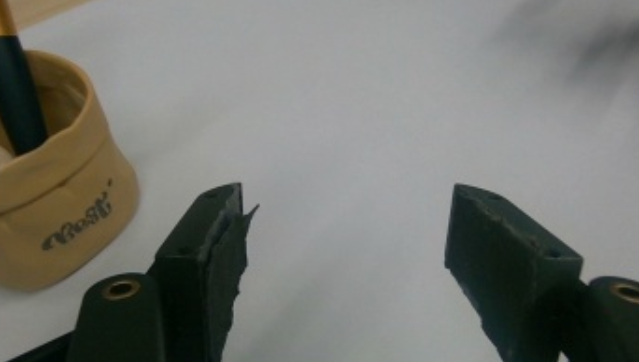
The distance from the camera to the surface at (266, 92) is 11.4 in.
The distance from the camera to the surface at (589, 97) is 12.8 in.
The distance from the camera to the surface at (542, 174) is 10.6 in.
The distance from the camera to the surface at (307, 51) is 12.7 in.
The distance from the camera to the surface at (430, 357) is 7.6 in.
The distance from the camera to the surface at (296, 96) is 11.5 in.
